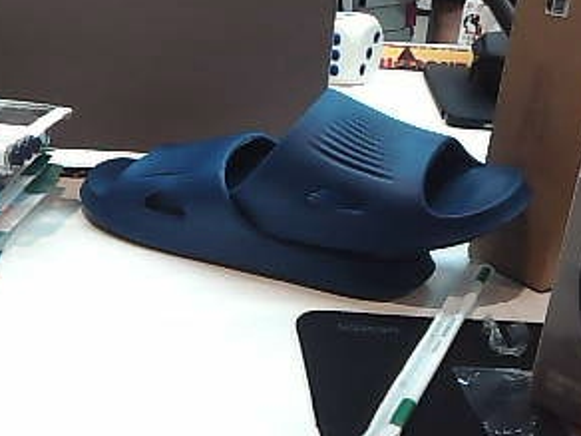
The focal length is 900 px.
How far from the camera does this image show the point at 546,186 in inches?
24.78

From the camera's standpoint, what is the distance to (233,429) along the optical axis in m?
0.45

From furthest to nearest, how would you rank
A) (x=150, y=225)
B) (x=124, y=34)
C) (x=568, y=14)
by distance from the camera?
(x=124, y=34) > (x=150, y=225) > (x=568, y=14)

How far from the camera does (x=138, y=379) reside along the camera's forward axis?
1.589ft

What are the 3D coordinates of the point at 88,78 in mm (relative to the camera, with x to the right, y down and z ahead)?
(-172, -119, 758)

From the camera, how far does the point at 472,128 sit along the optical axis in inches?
40.73

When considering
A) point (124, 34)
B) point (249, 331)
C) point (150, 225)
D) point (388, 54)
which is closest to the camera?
point (249, 331)

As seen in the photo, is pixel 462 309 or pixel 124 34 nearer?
pixel 462 309

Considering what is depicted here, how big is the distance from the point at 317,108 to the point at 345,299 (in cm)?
12.8

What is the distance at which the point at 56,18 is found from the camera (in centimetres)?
73.5

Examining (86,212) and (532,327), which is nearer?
(532,327)

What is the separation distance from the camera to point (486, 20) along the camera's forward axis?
52.59 inches

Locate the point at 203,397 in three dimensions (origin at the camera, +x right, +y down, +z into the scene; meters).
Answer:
(-0.045, 0.094, 0.475)

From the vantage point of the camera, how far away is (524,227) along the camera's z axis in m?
0.65

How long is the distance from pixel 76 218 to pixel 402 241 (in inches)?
10.23

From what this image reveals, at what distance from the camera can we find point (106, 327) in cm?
53.3

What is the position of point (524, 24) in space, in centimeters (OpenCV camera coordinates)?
(15.3, -12.8, 62.2)

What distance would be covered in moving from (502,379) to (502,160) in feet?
0.64

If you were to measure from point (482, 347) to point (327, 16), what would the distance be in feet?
1.09

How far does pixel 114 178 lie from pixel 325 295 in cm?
19.4

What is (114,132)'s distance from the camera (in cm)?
77.9

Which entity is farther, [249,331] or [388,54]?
[388,54]

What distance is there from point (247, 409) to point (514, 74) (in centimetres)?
30.8
